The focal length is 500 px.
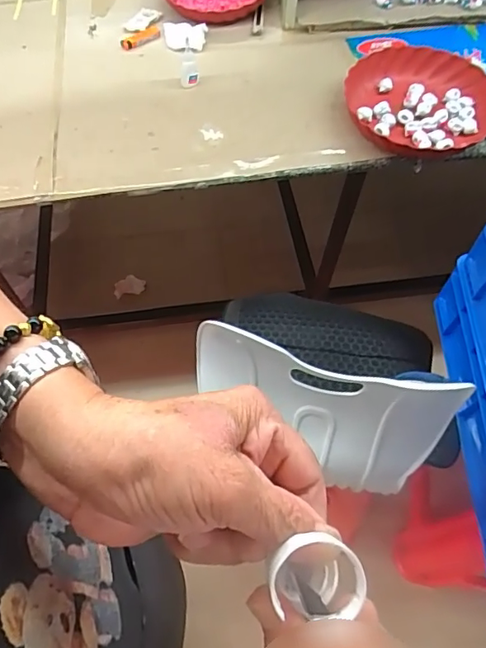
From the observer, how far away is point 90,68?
88.4 centimetres

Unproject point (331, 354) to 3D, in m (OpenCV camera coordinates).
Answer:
(0.154, 0.052, 0.905)

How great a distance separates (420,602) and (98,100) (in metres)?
1.230

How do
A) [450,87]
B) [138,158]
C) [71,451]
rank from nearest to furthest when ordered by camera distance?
[71,451] → [138,158] → [450,87]

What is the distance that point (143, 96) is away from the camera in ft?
2.766

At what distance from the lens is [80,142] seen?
2.569 ft

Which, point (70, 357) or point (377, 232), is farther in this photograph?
point (377, 232)

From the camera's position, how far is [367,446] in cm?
68.8

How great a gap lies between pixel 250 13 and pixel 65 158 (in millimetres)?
507

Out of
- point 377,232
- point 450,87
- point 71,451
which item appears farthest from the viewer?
point 377,232

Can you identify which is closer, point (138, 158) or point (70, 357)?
point (70, 357)

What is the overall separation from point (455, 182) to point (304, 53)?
86.4 centimetres

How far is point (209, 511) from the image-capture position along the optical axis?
0.624 feet

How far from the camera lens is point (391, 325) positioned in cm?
97.6

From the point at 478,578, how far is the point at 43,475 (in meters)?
1.054

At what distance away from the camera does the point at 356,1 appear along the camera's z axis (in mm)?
980

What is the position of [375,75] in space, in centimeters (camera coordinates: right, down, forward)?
(23.2, -43.7, 86.2)

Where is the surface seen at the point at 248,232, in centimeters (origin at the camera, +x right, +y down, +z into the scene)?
(1.7, -29.3, 157.2)

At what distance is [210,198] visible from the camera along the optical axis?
1487mm

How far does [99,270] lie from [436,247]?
1145 millimetres

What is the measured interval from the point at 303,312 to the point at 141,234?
857mm

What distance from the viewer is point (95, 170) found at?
76.4 cm

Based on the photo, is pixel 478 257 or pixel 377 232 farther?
pixel 377 232
